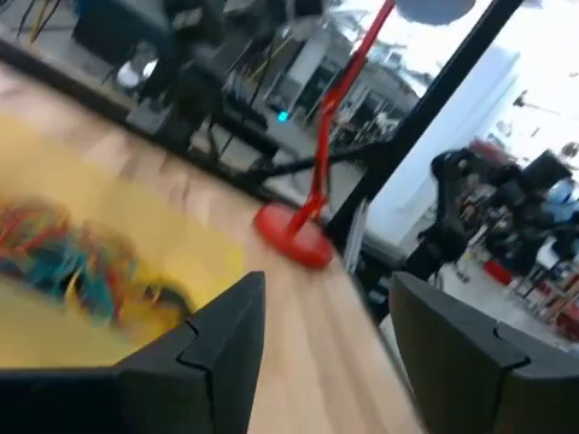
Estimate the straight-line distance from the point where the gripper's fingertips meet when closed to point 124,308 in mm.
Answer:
259

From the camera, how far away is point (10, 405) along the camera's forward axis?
0.04m

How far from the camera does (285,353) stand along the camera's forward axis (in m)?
0.40

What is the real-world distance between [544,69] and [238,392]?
4351 mm

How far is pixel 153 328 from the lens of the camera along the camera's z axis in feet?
1.04

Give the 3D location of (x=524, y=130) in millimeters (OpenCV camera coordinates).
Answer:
(2262, -832, 3717)

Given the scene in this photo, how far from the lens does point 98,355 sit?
0.883 ft

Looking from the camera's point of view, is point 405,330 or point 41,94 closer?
point 405,330

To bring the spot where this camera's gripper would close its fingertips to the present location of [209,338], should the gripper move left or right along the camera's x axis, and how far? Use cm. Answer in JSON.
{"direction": "left", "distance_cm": 2.5}

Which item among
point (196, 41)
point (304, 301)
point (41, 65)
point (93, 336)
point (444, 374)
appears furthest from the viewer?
point (41, 65)

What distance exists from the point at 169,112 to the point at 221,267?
0.32 meters

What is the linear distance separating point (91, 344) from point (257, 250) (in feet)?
1.02

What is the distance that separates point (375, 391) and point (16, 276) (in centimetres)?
36.3

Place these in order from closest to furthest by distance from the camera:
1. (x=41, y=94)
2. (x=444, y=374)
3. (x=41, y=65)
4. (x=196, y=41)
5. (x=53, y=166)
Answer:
1. (x=444, y=374)
2. (x=53, y=166)
3. (x=196, y=41)
4. (x=41, y=94)
5. (x=41, y=65)

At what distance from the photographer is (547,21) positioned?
335.6 cm

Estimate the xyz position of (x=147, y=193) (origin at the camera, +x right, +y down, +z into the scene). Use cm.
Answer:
(-18.6, -3.1, 51.5)

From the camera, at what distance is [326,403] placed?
14.53 inches

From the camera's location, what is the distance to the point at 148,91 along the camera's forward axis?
65.4cm

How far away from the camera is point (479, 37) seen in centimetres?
64.6

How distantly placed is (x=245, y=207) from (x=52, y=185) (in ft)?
1.06

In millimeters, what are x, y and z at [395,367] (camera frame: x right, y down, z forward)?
(139, 197, 508)

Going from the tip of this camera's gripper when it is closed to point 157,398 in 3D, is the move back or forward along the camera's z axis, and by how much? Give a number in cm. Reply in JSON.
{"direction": "back", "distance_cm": 6.8}

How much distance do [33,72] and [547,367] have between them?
0.76 meters

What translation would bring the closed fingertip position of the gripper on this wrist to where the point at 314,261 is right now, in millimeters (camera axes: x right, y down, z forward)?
(28, 49, 506)

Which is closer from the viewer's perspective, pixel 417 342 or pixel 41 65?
pixel 417 342

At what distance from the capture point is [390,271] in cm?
85.3
